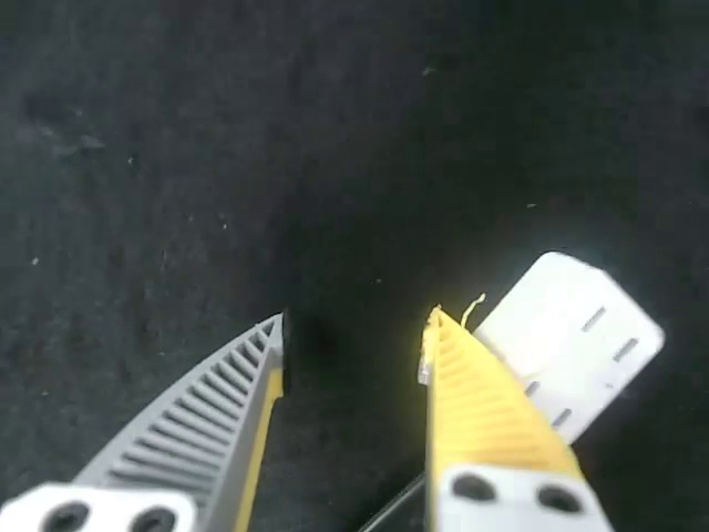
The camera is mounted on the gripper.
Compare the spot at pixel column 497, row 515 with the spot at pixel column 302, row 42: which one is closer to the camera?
spot at pixel column 497, row 515
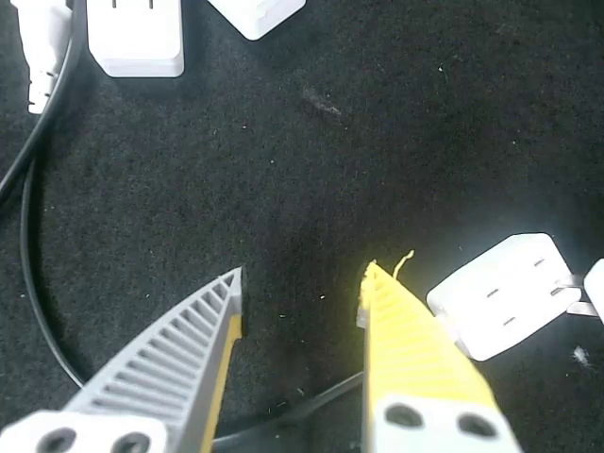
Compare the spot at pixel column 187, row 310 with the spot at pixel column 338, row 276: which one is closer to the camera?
spot at pixel column 187, row 310
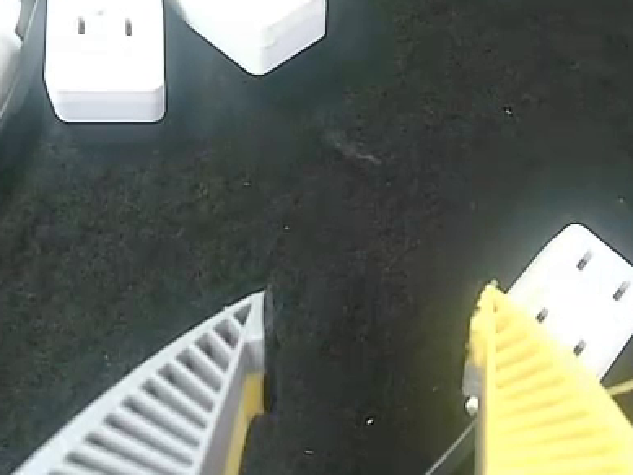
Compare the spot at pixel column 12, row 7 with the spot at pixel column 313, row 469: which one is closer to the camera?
spot at pixel column 313, row 469
